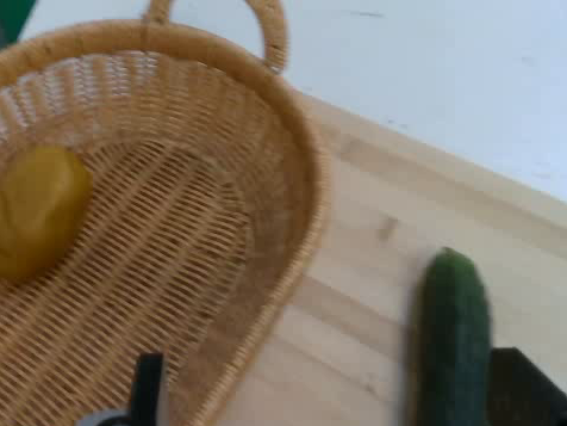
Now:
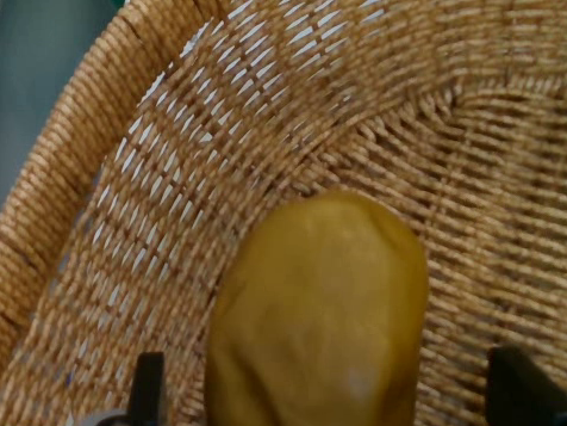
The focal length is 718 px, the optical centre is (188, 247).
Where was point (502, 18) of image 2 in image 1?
[164, 111]
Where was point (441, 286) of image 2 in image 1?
[104, 210]
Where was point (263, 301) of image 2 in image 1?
[17, 176]
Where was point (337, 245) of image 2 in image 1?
[50, 162]
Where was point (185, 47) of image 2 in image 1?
[20, 79]
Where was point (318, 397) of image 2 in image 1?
[25, 211]
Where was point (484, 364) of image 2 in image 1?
[108, 240]
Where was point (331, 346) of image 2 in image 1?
[35, 194]
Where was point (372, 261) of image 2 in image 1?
[60, 170]
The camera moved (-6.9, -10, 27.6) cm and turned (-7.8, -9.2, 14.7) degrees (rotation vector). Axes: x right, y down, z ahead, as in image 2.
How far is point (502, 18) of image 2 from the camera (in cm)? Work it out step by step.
Same point in image 1: (164, 111)
Lens distortion: small
Corrected for the turn = (164, 111) rotated by (7.8, 9.2, -14.7) degrees = (232, 3)
Shift in x = 232 - 502 = -270 px
Pixels from centre = 232 - 188 = 44 px
Depth = (focal length * move right - pixels from centre * move ahead) / shift = (718 * (-6.9) - 44 * 27.6) / (-270) = (-4954.2 - 1214.4) / (-270) = -6168.6 / (-270) = 22.8 cm
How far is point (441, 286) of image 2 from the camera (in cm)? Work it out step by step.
Same point in image 1: (104, 210)
Lens distortion: small
Corrected for the turn = (104, 210) rotated by (7.8, 9.2, -14.7) degrees = (199, 120)
Shift in x = 199 - 441 = -242 px
Pixels from centre = 199 - 188 = 11 px
Depth = (focal length * move right - pixels from centre * move ahead) / shift = (718 * (-6.9) - 11 * 27.6) / (-242) = (-4954.2 - 303.6) / (-242) = -5257.8 / (-242) = 21.7 cm
